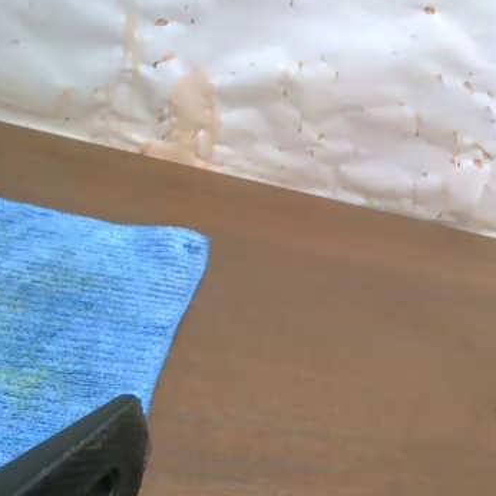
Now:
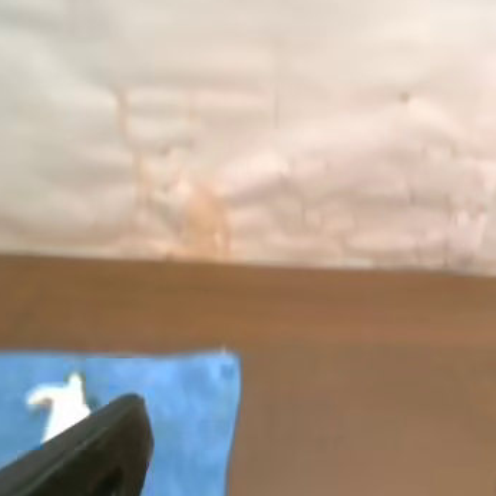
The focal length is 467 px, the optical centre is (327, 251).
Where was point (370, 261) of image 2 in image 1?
[362, 197]
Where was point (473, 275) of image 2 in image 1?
[468, 232]
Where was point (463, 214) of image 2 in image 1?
[468, 159]
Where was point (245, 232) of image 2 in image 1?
[234, 136]
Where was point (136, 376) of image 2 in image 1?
[82, 231]
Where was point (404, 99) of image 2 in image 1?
[429, 11]
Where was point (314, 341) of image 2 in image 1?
[294, 247]
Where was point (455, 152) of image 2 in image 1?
[470, 84]
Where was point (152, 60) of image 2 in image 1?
out of view
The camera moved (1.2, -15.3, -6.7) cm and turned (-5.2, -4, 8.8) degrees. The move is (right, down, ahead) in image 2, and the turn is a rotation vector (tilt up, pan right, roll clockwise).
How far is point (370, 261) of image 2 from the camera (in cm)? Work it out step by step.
Same point in image 1: (362, 197)
Lens distortion: small
With the camera's turn undone = (362, 197) rotated by (5.2, 4, -8.8) degrees = (383, 146)
Disparity in y = 146 - 261 = -115 px
Pixels from centre = 146 - 251 = -105 px
Depth = (focal length · move down - pixels from centre · move ahead) / disparity = (467 · (-15.3) - (-105) · (-6.7)) / (-115) = (-7145.1 - 703.5) / (-115) = -7848.6 / (-115) = 68.2 cm
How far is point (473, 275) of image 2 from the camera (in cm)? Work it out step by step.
Same point in image 1: (468, 232)
Lens distortion: small
With the camera's turn undone = (468, 232) rotated by (5.2, 4, -8.8) degrees = (498, 164)
Disparity in y = 164 - 275 = -111 px
Pixels from centre = 164 - 251 = -87 px
Depth = (focal length · move down - pixels from centre · move ahead) / disparity = (467 · (-15.3) - (-87) · (-6.7)) / (-111) = (-7145.1 - 582.9) / (-111) = -7728 / (-111) = 69.6 cm
